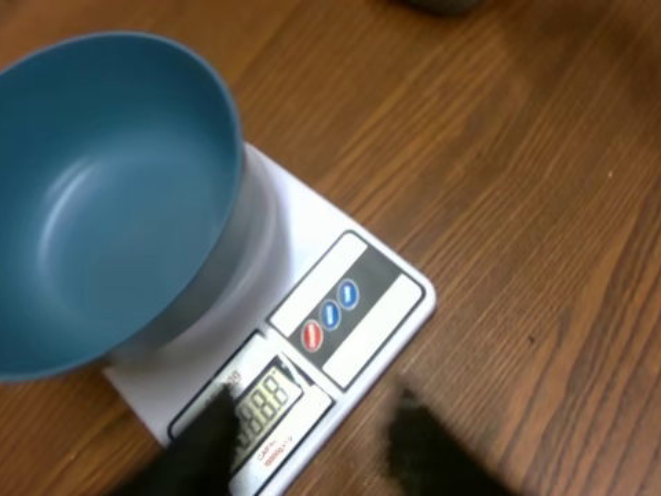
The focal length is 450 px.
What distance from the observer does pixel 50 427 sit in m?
0.25

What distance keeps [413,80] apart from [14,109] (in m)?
0.24

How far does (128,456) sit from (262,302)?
11.2cm

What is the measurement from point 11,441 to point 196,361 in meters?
0.13

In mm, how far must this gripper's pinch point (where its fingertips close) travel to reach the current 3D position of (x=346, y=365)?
133

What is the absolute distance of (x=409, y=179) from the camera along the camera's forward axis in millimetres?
278

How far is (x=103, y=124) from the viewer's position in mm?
255

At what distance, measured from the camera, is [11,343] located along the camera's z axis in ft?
0.66

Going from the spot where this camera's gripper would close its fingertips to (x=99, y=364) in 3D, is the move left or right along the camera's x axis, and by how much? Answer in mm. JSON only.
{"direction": "left", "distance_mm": 87}

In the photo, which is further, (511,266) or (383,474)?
(511,266)

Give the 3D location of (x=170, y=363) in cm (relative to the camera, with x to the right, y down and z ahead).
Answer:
(-8.5, 6.1, 23.4)

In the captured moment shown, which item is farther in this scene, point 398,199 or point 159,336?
point 398,199

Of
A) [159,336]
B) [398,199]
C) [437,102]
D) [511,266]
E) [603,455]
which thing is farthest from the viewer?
[437,102]

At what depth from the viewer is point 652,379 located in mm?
216

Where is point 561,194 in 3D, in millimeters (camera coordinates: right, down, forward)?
(133, -30, 259)

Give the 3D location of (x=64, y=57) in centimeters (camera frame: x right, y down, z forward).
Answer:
(-13.6, -9.7, 22.4)

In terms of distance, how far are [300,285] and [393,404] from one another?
0.254 ft

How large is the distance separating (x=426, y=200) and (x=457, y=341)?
85 mm

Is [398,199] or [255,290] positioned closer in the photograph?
[255,290]

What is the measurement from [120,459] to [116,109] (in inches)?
7.66

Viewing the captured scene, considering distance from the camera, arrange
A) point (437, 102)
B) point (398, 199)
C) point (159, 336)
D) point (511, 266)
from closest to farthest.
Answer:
point (159, 336)
point (511, 266)
point (398, 199)
point (437, 102)

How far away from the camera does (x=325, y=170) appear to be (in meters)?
0.29

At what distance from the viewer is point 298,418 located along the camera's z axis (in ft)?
0.72

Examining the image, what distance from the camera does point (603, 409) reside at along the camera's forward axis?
0.21m

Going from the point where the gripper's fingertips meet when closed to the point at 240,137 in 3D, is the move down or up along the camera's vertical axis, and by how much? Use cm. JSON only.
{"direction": "up", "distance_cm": 7.9}

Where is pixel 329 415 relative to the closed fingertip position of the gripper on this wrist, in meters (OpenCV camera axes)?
(0.002, 0.048, 0.124)

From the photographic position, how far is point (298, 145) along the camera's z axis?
301mm
